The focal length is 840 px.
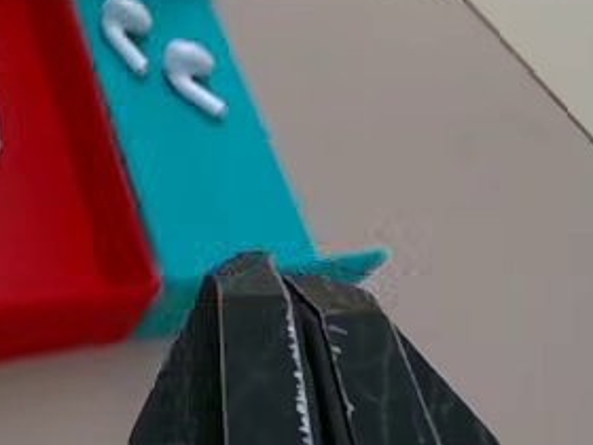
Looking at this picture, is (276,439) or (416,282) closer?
(276,439)

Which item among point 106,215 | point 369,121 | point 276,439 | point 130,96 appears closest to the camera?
point 276,439

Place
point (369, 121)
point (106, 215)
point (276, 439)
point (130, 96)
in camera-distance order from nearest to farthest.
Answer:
point (276, 439) → point (106, 215) → point (130, 96) → point (369, 121)

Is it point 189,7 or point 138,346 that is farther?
point 189,7

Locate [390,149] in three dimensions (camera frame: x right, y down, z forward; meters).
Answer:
(0.036, -0.028, 0.327)

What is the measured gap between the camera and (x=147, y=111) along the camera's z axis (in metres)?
0.278

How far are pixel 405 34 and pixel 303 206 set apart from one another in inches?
4.77

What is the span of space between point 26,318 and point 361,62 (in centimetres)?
19.8

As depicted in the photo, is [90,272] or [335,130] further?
[335,130]

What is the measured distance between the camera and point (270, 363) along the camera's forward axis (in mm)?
69

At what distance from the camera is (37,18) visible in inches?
10.48

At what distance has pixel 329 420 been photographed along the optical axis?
0.067m

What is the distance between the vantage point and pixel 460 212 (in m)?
0.328

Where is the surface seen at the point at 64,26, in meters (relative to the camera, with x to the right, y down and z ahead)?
(-0.070, -0.060, 0.250)

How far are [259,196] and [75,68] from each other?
0.074m

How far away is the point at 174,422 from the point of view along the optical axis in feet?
0.219

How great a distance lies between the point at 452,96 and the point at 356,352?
0.306 meters

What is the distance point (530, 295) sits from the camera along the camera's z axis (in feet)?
1.056

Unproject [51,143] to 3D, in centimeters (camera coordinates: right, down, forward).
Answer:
(-7.5, -2.4, 25.1)

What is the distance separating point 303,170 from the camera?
0.299 meters

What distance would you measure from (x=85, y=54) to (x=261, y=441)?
19.8 cm

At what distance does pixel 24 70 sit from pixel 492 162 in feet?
0.630

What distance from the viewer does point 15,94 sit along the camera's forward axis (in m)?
0.255
